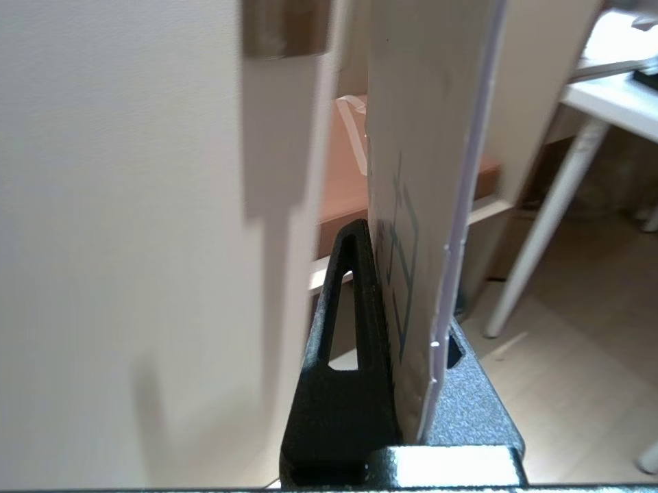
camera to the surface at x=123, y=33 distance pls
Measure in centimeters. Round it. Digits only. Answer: 29
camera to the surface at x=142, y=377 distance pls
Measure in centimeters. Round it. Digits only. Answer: 48
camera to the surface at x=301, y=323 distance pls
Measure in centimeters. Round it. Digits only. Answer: 62
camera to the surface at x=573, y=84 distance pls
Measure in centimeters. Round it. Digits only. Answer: 87
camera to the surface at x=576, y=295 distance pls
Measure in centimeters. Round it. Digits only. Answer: 144
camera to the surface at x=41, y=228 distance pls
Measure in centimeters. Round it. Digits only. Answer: 32
